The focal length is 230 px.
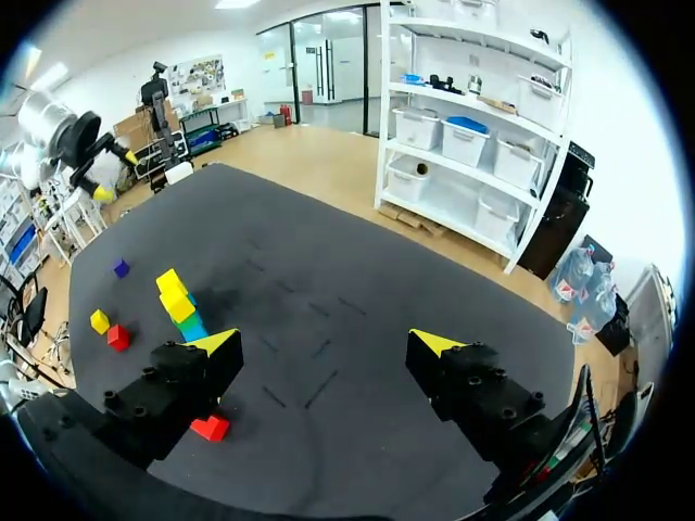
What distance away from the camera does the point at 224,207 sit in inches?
20.28

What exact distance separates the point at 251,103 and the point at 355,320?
4476 millimetres

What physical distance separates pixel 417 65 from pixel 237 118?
3410mm

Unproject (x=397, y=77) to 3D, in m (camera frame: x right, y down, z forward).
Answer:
(0.470, -1.283, 1.265)

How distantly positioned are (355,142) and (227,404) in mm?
3199

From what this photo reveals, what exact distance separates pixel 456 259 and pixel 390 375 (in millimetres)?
1321

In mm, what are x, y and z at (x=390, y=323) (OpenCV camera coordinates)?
(77, 96, 296)

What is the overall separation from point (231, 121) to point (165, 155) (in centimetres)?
188.1

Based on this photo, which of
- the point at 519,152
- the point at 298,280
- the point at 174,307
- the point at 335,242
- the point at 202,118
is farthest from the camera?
the point at 202,118

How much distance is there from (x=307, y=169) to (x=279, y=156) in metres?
0.590

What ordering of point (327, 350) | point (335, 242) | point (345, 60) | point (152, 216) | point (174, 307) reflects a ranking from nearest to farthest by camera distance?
point (174, 307)
point (327, 350)
point (335, 242)
point (152, 216)
point (345, 60)

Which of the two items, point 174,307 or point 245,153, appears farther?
point 245,153

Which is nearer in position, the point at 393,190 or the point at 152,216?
the point at 152,216

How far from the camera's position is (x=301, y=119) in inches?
144.57

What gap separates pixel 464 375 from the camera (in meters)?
0.062

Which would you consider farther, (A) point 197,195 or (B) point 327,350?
(A) point 197,195

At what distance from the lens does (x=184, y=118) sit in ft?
8.324

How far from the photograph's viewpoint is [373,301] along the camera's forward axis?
324 mm

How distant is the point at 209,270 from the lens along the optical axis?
37.0cm

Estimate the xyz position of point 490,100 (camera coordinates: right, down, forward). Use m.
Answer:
(0.825, -0.807, 0.791)

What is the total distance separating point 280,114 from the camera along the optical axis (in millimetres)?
3509

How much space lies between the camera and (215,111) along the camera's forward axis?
3011 millimetres

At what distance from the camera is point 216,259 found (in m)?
0.388
